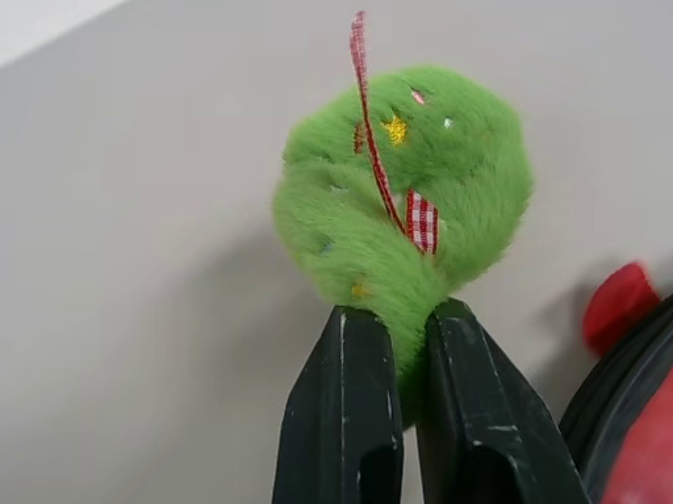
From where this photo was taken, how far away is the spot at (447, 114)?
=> That's 106 mm.
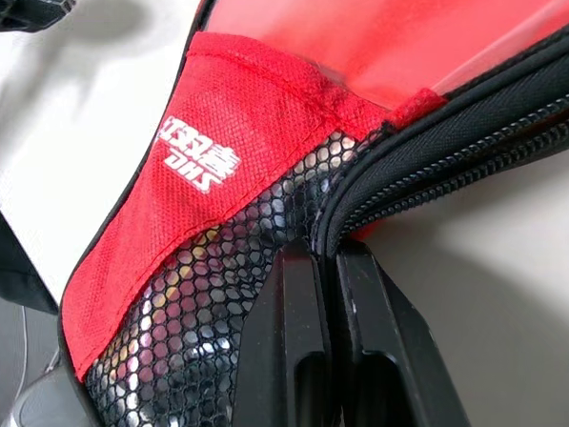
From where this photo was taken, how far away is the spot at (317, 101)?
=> That's 102 mm.
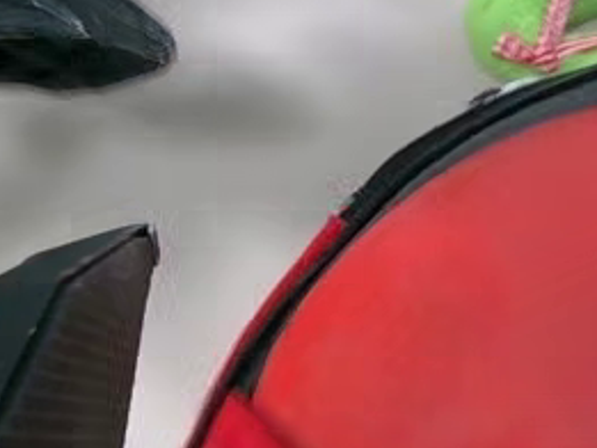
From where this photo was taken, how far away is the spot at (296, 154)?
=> That's 278 mm.
